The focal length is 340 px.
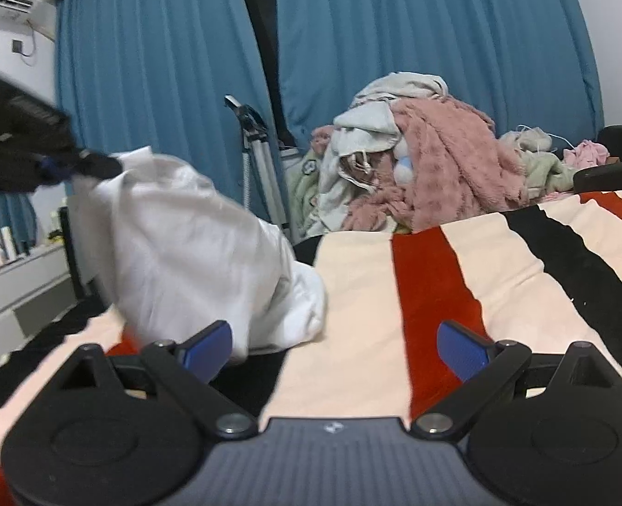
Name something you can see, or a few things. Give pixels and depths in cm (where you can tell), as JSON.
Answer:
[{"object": "white desk", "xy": [10, 288]}, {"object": "bed cover", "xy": [367, 307], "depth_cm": 38.0}, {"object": "white garment", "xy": [181, 251]}]

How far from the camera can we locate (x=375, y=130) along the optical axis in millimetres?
1063

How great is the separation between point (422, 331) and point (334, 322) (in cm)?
9.5

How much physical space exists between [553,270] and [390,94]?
98.5 centimetres

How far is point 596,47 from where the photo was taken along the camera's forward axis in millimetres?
1071

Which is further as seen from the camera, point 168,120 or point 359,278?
point 168,120

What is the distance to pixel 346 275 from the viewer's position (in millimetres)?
455

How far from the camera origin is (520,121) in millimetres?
1357

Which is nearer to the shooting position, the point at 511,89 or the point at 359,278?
the point at 359,278

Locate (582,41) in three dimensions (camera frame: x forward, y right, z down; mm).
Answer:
(1118, 1414, -1120)

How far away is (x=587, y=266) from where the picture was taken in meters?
0.34

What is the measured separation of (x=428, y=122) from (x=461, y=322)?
0.82 meters

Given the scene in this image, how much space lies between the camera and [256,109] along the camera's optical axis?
1479 millimetres

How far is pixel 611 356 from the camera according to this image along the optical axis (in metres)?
0.21

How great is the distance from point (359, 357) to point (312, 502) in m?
0.27

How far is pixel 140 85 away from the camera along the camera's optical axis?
1472mm

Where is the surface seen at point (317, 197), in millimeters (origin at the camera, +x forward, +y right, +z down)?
(1332, 23, -218)

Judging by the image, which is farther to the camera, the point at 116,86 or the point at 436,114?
the point at 116,86
